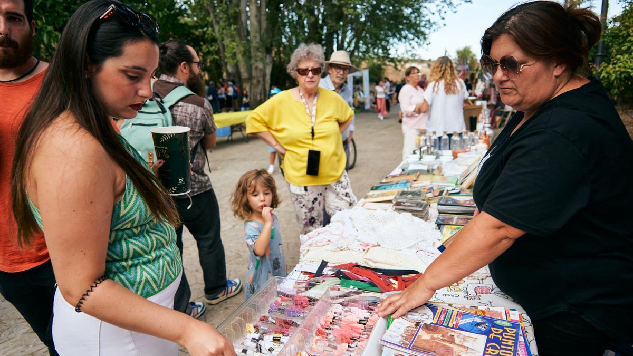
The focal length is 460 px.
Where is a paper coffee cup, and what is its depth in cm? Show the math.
Pixel: (173, 157)
Opposite edges: (168, 126), (179, 194)
Size in pixels = sqrt((179 - 168)**2 + (194 - 126)**2) = 69 px
Physical size ~ 17.2 cm
Distance from the camera = focal length * physical size / size in pixels = 460 * 17.2 / 69 = 114.7 cm
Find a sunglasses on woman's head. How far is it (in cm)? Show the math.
Pixel: (504, 65)
Opposite edges: (479, 63), (537, 61)
Size in pixels = sqrt((537 - 479)**2 + (63 - 61)**2) = 58 px
Physical size ~ 11.9 cm
Distance from the camera = focal length * physical size / size in pixels = 460 * 11.9 / 58 = 94.4 cm
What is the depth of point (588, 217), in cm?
87.1
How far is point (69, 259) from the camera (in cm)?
72.0
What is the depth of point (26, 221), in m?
0.839
